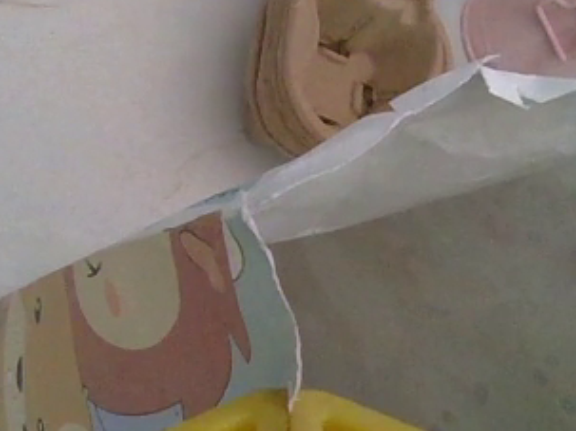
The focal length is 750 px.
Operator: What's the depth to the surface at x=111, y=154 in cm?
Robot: 35.9 cm.
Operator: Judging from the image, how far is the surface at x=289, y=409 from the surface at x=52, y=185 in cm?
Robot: 27.7 cm.
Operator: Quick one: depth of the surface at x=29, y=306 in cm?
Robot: 18.5 cm.
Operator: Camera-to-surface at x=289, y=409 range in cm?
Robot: 8.6 cm.
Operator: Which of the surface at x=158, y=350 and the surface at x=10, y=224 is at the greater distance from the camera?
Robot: The surface at x=10, y=224.
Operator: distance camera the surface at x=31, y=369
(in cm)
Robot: 18.3 cm.
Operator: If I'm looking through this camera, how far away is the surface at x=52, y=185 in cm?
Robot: 33.9 cm.
